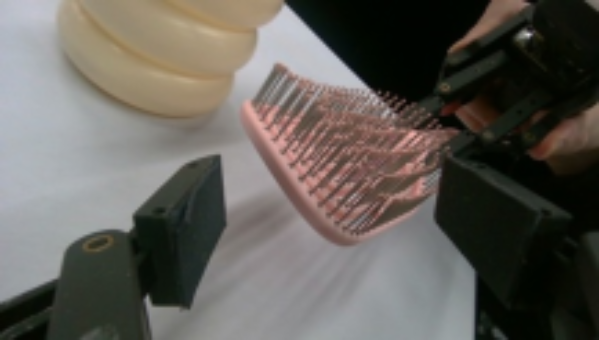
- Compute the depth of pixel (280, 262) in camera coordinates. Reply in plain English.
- It's about 17.0 cm away.
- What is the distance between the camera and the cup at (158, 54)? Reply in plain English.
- Around 15.3 cm.
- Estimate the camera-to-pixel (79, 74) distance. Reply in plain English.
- I'd say 16.9 cm.
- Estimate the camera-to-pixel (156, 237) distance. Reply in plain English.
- Roughly 6.5 cm from the viewpoint.
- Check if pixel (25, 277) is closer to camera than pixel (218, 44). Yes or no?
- Yes
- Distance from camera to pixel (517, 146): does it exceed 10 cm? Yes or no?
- Yes
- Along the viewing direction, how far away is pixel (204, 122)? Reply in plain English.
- Approximately 20.7 cm.
